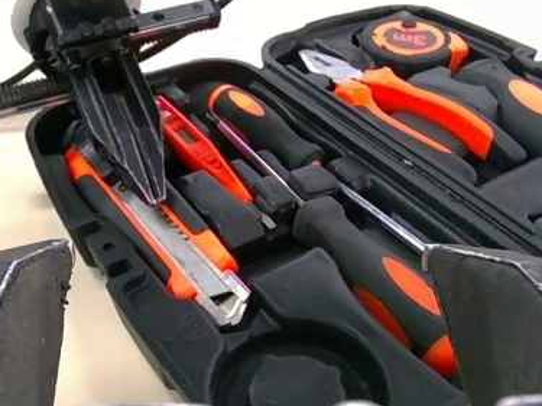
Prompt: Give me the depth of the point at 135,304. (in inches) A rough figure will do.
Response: 8in

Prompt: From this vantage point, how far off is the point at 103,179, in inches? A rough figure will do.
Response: 10in

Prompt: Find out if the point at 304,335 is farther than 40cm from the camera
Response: no

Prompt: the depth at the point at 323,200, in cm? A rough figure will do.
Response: 25cm

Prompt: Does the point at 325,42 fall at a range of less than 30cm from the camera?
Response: no

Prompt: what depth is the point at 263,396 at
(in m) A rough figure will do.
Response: 0.19m

